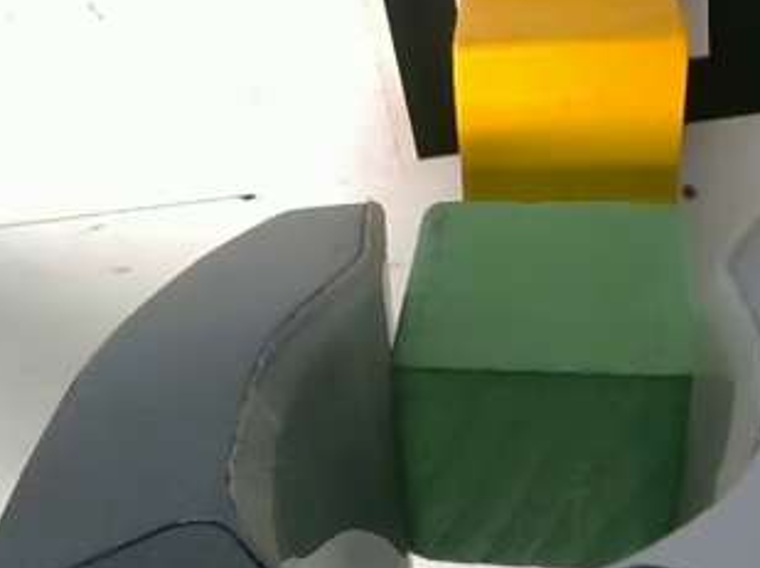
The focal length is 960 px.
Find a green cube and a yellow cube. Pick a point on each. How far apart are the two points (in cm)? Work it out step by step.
Green cube: at (581, 370), depth ≈ 11.7 cm
Yellow cube: at (571, 57), depth ≈ 16.5 cm
Gap across the image ≈ 5.1 cm
Depth gap = 16.5 - 11.7 = 4.8 cm
Total distance = sqrt(gap across the image^2 + depth gap^2) = sqrt(5.1^2 + 4.8^2) = 7.0 cm
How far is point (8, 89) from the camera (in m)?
0.273
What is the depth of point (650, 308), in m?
0.124
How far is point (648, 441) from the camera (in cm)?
11.9
